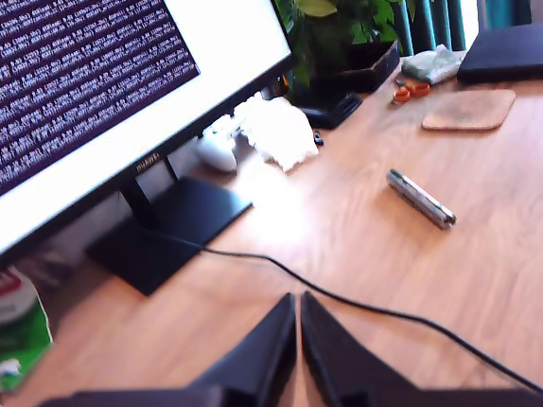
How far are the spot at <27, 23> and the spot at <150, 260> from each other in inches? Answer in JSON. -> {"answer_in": 10.9}
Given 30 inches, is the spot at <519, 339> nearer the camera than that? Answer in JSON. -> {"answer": true}
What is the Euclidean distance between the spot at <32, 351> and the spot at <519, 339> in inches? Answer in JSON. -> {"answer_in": 18.4}
